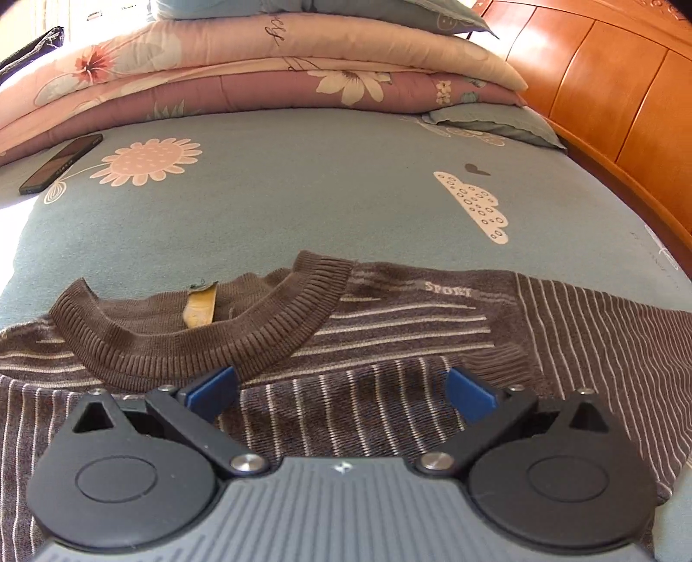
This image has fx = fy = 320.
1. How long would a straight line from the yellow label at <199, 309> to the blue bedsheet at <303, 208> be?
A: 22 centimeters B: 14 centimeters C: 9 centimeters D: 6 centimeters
B
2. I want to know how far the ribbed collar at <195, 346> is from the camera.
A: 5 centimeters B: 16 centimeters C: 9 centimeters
B
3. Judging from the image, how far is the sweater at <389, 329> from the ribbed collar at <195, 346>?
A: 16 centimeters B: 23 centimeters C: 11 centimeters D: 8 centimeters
C
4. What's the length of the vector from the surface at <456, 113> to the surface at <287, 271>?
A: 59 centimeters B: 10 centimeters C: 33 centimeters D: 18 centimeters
A
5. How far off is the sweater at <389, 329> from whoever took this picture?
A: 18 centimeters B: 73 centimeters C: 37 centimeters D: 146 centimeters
A
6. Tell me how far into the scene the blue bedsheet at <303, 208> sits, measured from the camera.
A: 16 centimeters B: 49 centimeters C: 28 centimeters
C
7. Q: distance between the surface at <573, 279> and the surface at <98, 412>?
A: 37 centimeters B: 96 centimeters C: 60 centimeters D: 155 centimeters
A
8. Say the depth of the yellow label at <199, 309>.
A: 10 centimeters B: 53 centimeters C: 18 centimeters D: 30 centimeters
C
